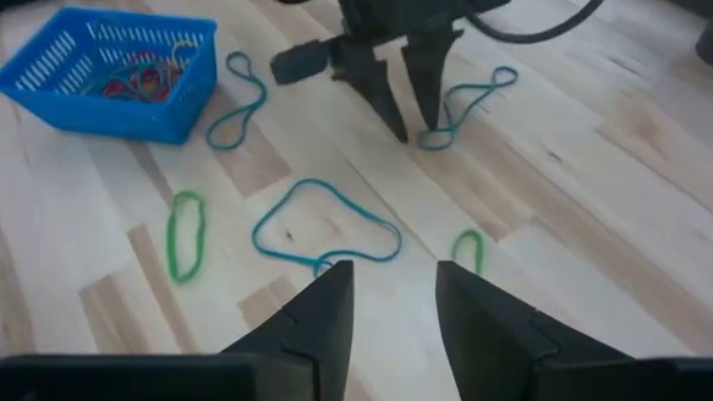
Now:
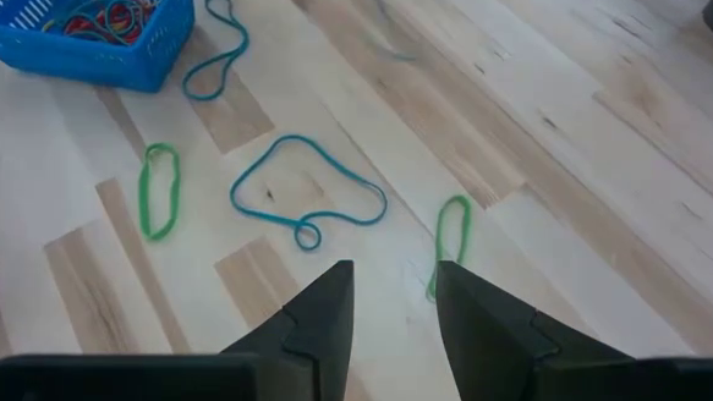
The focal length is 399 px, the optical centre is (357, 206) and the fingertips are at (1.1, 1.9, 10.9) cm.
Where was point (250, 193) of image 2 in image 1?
[270, 235]
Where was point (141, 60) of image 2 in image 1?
[169, 116]
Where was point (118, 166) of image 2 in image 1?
[147, 214]
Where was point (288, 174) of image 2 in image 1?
[306, 215]
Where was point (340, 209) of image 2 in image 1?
[357, 247]
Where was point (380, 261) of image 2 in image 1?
[396, 294]
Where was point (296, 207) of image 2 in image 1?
[314, 246]
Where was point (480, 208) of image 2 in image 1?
[492, 241]
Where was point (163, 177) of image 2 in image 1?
[189, 223]
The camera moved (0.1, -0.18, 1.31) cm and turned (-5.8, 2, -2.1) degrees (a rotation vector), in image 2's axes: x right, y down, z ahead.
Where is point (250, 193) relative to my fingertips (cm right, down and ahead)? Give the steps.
Same point in image 1: (270, 235)
Lens distortion: small
With the camera's turn undone = (270, 235) rotated by (5.8, -2, 2.1) degrees = (255, 191)
Parallax in x = 255 - 250 = 5 px, too small to triangulate
Depth by eye ≈ 28.5 cm
Right of the camera = (x - centre x) × depth / focal length = (250 - 357) × 28.5 / 399 = -7.6 cm
Down from the camera = (y - centre y) × depth / focal length = (193 - 206) × 28.5 / 399 = -0.9 cm
Offset = (right, down, depth) - fingertips = (-7.6, -0.9, 28.5) - (1.1, 1.9, 10.9) = (-8.7, -2.8, 17.6) cm
Between the fingers? no
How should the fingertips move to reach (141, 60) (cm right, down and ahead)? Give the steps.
Same point in image 1: (169, 116)
Lens distortion: small, but the shift is too small to rely on once the turn is undone
Depth by eye ≈ 28.2 cm
Right of the camera ≈ -15.5 cm
Down from the camera ≈ -10.4 cm
Offset = (right, down, depth) - fingertips = (-15.5, -10.4, 28.2) - (1.1, 1.9, 10.9) = (-16.6, -12.3, 17.3) cm
Between the fingers? no
